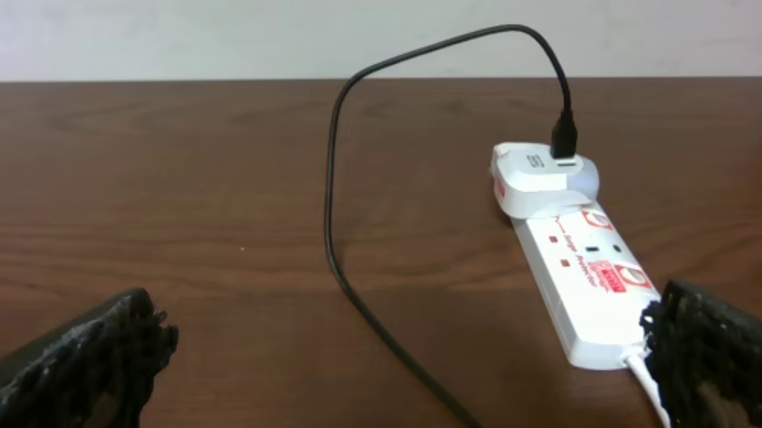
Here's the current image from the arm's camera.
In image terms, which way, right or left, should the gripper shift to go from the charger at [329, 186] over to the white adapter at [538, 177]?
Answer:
right
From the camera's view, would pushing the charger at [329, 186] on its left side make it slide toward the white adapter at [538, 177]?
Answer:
yes
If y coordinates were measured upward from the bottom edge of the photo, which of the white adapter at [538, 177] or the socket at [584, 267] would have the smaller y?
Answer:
the socket
